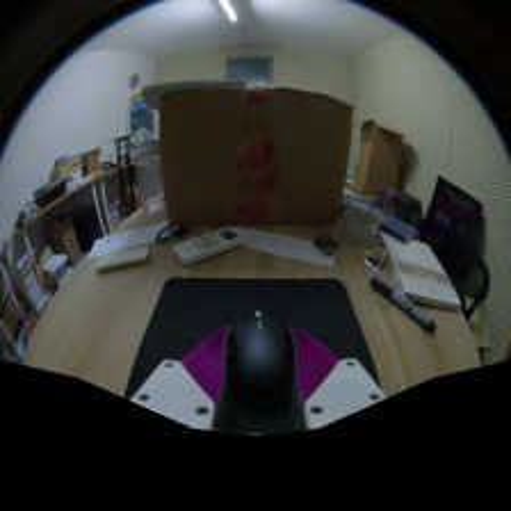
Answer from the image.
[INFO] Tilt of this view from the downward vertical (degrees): 56°
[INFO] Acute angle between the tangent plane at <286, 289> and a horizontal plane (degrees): 2°
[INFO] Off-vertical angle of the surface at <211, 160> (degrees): 0°
